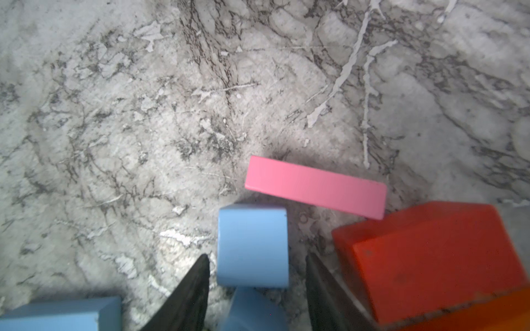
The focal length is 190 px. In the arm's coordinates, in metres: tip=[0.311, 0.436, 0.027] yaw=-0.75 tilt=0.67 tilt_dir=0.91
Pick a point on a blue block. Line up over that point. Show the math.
Blue block: pixel (252, 234)
Going straight down, the gripper lands at: (259, 266)
Gap right in the picture: about -0.001 m
Gap up in the picture: about 0.018 m
Picture right, in the arm's axes = (cos(yaw), sin(yaw)) = (cos(-0.75), sin(-0.75)) = (0.732, -0.682)
Picture up, in the arm's axes = (-sin(yaw), cos(yaw)) = (0.682, 0.732)
Move = gap right * picture right + gap up * picture up = -0.001 * (0.732, -0.682) + 0.018 * (0.682, 0.732) = (0.012, 0.014) m
New position = tip + move = (0.311, 0.436) + (0.012, 0.014) = (0.323, 0.450) m
Length of the move = sqrt(0.012^2 + 0.014^2) = 0.018 m
Lined up to begin with (within 0.02 m)? 0.018 < 0.02, so yes
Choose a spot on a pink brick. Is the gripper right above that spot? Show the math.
Pink brick: pixel (315, 186)
Going straight down, the gripper lands at: (259, 266)
Gap right in the picture: about 0.026 m
Gap up in the picture: about 0.037 m
Picture right, in the arm's axes = (cos(yaw), sin(yaw)) = (cos(-0.75), sin(-0.75)) = (0.732, -0.682)
Picture up, in the arm's axes = (-sin(yaw), cos(yaw)) = (0.682, 0.732)
Move = gap right * picture right + gap up * picture up = 0.026 * (0.732, -0.682) + 0.037 * (0.682, 0.732) = (0.044, 0.009) m
New position = tip + move = (0.311, 0.436) + (0.044, 0.009) = (0.355, 0.445) m
Length of the move = sqrt(0.044^2 + 0.009^2) = 0.045 m
Lined up (within 0.02 m)? 0.045 >= 0.02, so no
